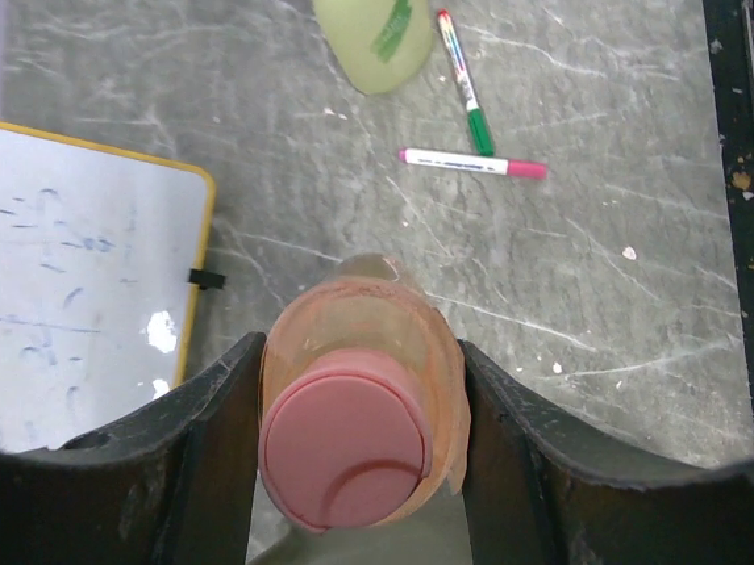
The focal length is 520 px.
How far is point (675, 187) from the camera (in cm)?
40.0
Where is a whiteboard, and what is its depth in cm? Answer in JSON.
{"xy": [78, 238], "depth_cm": 43.2}
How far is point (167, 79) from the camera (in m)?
0.525
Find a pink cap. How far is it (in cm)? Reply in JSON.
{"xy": [345, 439], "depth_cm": 9.6}
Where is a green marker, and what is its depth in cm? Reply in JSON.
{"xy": [479, 129], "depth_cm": 43.3}
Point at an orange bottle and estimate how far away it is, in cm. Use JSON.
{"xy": [365, 406], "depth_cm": 9.7}
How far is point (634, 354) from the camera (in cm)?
39.5
